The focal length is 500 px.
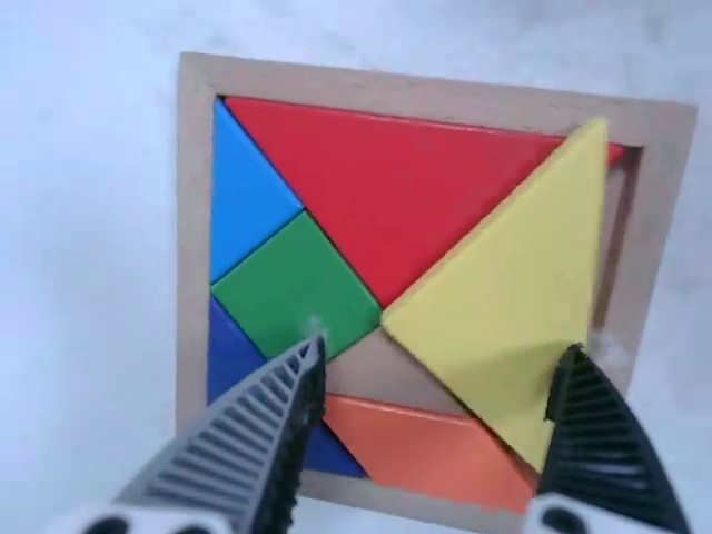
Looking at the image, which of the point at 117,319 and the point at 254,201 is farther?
the point at 117,319

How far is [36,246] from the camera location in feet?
0.503

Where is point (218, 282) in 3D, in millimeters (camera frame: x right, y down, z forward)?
(-37, 4, 137)

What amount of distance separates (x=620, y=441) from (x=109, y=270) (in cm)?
13.9

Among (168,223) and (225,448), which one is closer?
(225,448)

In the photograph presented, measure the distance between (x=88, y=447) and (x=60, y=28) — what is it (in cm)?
12.8

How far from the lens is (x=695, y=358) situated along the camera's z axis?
0.130 meters

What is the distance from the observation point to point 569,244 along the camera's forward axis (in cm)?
11.9

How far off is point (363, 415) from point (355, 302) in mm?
33

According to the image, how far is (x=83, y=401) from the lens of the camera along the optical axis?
16.2cm

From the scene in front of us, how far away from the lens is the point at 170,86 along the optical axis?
13.6cm

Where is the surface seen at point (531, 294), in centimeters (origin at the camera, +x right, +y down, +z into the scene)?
(4.3, 0.6, 12.3)

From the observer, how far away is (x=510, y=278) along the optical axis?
0.399 ft

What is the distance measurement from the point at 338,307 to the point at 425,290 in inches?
0.94

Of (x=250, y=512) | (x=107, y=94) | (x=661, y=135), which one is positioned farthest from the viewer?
(x=107, y=94)

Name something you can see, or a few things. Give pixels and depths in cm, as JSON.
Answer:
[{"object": "red triangle", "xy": [388, 177], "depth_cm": 12.4}, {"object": "green square", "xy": [296, 289], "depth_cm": 13.3}, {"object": "light blue triangle", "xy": [246, 201], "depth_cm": 13.0}, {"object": "yellow triangle", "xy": [505, 310], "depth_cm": 12.4}]

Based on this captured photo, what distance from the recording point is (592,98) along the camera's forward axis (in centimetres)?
11.5

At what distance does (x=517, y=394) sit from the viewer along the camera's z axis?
0.429 ft
